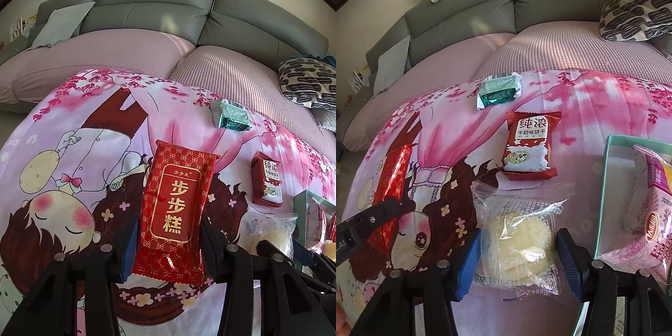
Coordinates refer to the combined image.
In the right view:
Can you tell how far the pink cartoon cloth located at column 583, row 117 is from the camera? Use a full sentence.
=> Relative to the camera, the pink cartoon cloth located at column 583, row 117 sits at a depth of 17.8 cm.
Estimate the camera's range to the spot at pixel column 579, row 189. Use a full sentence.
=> The distance between the lens and the spot at pixel column 579, row 189 is 13.8 cm.
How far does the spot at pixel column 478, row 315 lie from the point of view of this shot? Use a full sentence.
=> The spot at pixel column 478, row 315 has a depth from the camera of 10.7 cm.
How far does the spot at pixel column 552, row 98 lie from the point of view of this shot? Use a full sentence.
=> From the lens, the spot at pixel column 552, row 98 is about 21.1 cm away.
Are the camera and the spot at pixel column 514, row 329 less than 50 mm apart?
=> No
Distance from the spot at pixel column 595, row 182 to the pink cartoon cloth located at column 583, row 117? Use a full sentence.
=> The actual distance between the pink cartoon cloth located at column 583, row 117 and the spot at pixel column 595, row 182 is close to 8.5 cm.
